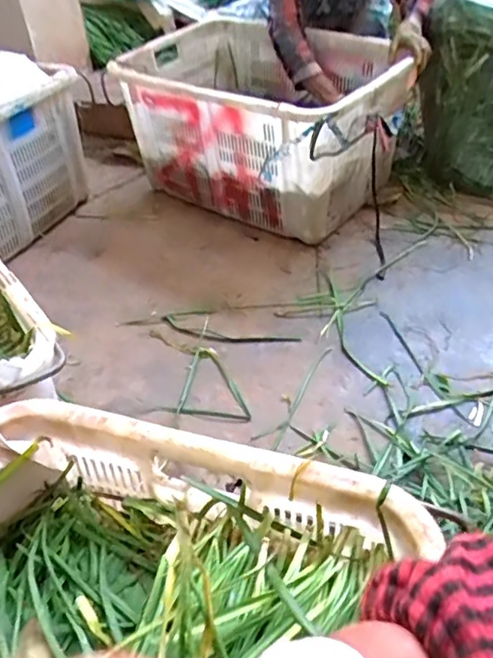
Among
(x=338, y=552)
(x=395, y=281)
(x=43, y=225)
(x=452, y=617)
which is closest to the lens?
(x=452, y=617)

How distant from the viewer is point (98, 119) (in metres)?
1.881

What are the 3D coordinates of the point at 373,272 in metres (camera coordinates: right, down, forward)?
(0.294, -0.131, 1.347)

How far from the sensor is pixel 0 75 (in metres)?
1.412

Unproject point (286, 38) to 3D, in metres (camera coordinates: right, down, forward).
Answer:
(0.095, -0.691, 1.370)

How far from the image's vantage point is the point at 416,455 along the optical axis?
946mm

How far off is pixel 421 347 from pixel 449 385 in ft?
0.342

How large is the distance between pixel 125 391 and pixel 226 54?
1006 mm

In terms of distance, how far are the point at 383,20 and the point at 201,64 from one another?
0.500 metres

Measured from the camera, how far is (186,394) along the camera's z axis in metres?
1.079

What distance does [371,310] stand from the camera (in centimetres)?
125.0

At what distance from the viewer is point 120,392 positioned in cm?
110.5

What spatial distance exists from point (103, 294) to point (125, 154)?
0.751 meters

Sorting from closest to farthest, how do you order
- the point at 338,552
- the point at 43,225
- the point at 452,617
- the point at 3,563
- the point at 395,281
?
the point at 452,617 → the point at 338,552 → the point at 3,563 → the point at 395,281 → the point at 43,225

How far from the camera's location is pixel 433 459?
0.925 meters

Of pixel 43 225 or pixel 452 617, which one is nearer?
pixel 452 617

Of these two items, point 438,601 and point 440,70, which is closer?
point 438,601

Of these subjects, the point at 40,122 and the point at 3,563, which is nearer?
the point at 3,563

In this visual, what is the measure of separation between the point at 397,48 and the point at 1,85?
939 mm

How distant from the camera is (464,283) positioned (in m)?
1.320

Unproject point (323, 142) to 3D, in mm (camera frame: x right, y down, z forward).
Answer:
(160, -390, 1205)

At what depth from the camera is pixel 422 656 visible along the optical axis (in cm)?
21.3

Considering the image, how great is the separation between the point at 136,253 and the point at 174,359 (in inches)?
15.48
